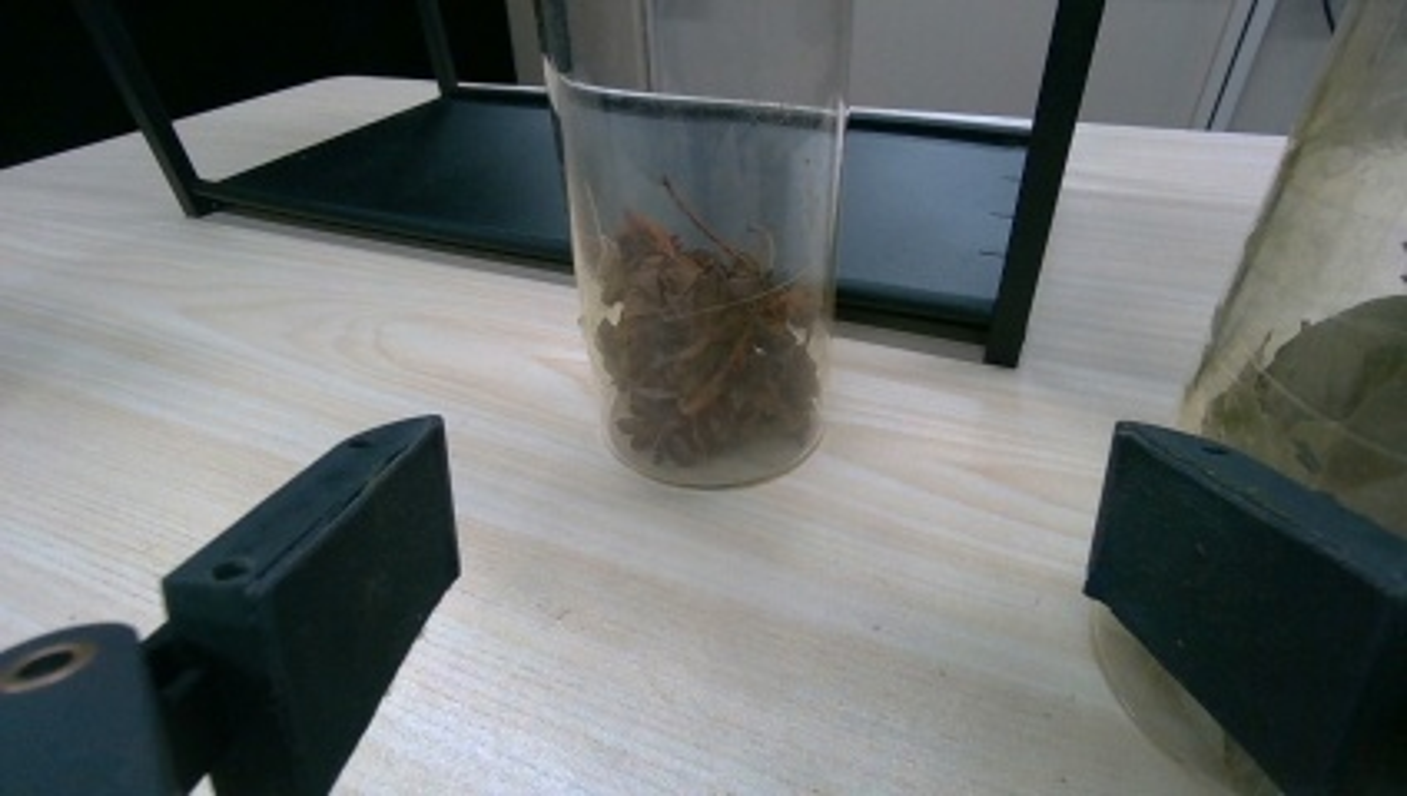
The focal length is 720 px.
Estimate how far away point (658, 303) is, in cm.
16.1
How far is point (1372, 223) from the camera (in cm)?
8.2
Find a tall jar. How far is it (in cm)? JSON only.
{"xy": [695, 84], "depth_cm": 13.5}
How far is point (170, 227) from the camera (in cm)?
35.2
